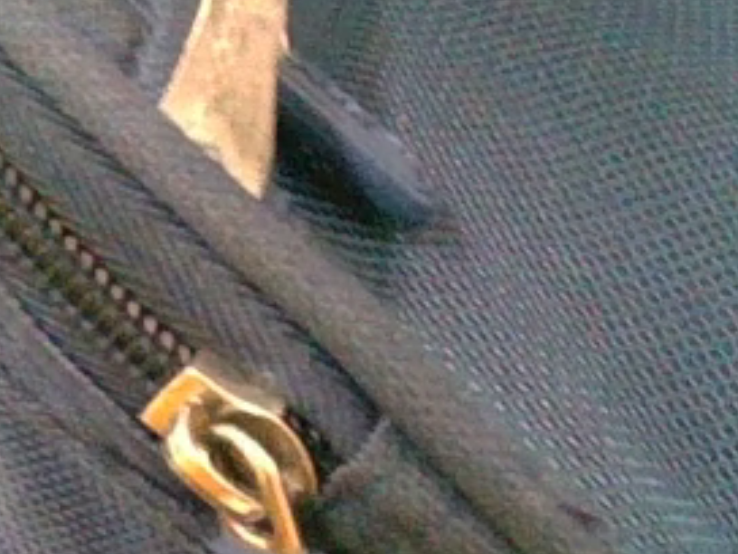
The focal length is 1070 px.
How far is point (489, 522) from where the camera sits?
8.4cm

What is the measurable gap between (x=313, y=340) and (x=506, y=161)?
0.06 meters

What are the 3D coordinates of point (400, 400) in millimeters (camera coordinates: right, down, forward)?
(2, 9, 82)

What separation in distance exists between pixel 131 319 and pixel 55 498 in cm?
1.7

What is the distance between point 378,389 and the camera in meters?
0.08

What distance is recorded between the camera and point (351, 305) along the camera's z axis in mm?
83

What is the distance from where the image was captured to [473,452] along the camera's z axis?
0.268ft

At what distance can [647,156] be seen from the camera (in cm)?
14.9

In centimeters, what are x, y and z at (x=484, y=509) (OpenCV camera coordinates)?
(0.9, 1.8, 8.3)

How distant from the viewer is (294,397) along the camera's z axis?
8.4 cm

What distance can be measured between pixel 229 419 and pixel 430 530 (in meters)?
0.02

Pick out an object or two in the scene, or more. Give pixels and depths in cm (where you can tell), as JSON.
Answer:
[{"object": "metal slider", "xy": [231, 449], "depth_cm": 8.1}, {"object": "backpack", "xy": [679, 120]}]

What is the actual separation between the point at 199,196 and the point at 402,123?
0.207 feet

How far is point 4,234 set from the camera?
85mm

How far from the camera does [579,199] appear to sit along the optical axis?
0.461ft
